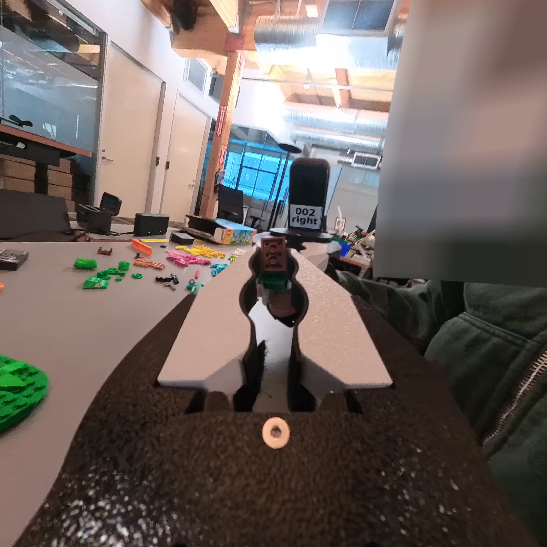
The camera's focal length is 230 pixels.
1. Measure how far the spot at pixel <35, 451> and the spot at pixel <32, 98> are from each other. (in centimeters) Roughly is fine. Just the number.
431
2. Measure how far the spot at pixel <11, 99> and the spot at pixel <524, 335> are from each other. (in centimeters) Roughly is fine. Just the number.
440
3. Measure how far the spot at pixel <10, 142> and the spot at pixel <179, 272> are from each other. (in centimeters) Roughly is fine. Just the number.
163
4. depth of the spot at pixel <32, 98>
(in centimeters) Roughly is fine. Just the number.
270
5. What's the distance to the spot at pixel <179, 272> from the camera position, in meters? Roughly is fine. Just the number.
0.45
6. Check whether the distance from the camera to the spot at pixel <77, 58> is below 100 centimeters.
No.
